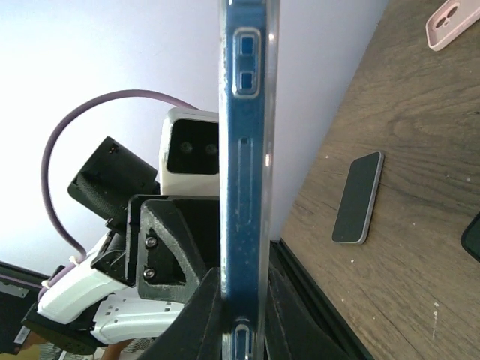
To point right at the blue phone seen at x=249, y=52, I need to shift 0.001 m right and 0.070 m up.
The distance between the camera and the blue phone seen at x=249, y=52 comes out to 0.060 m.
